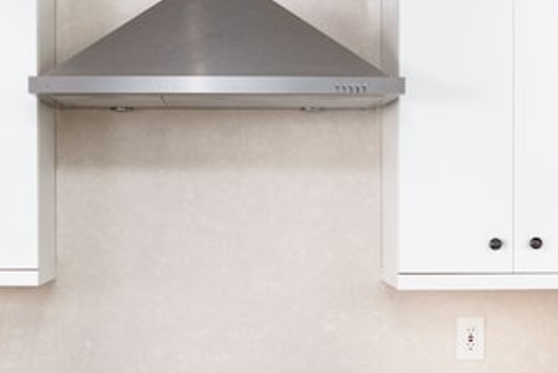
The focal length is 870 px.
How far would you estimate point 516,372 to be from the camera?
2548 millimetres

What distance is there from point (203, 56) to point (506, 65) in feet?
2.54

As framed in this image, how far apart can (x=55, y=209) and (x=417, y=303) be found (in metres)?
1.08

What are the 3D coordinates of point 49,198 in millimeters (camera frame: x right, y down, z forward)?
(-644, 34, 2397)

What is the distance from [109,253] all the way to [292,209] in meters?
0.55

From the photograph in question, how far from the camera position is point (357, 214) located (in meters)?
2.51

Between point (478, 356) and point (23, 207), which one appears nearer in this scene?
point (23, 207)

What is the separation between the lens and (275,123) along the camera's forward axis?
2.51 meters

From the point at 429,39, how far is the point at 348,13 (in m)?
0.35

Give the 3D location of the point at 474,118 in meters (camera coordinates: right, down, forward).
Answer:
(0.50, -0.17, 2.25)

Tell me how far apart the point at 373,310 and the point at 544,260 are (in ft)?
1.67

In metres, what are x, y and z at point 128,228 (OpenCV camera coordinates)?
(-0.43, 0.12, 2.48)

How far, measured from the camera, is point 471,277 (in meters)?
2.25

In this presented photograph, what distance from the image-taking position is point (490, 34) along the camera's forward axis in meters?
2.26

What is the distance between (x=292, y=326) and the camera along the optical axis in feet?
8.20

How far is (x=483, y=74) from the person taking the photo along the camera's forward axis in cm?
225

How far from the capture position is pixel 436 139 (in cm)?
225

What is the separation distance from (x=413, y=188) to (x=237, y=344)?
69cm

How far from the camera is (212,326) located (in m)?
2.49
